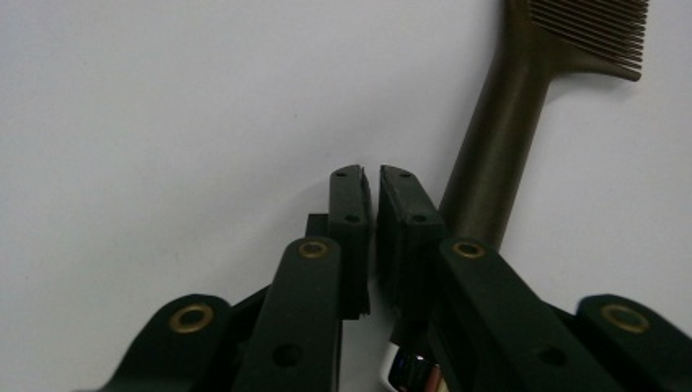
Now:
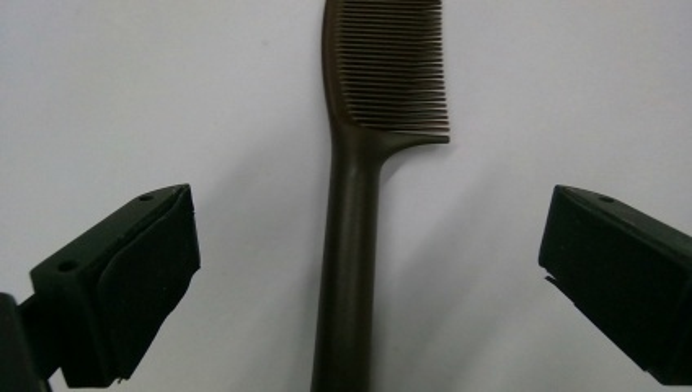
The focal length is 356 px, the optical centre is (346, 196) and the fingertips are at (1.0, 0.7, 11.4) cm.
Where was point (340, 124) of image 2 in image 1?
[515, 17]
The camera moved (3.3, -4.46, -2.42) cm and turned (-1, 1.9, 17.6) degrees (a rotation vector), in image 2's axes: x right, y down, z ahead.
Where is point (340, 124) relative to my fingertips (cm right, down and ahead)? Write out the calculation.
Match in image 1: (515, 17)
Lens distortion: small
With the camera's turn undone = (515, 17) rotated by (1, -1.9, -17.6) degrees = (440, -30)
Parallax in y = -30 - 124 = -154 px
Pixels from centre = -30 - 196 = -226 px
Depth = (focal length * move down - pixels from centre * move ahead) / parallax = (356 * (-4.46) - (-226) * (-2.42)) / (-154) = (-1587.76 - 546.92) / (-154) = -2134.68 / (-154) = 13.9 cm
Right of the camera = (x - centre x) * depth / focal length = (340 - 346) * 13.9 / 356 = -0.2 cm
Down from the camera = (y - centre y) * depth / focal length = (124 - 196) * 13.9 / 356 = -2.8 cm
Offset = (right, down, depth) - fingertips = (-0.2, -2.8, 13.9) - (1.0, 0.7, 11.4) = (-1.2, -3.5, 2.5) cm
Between the fingers? no
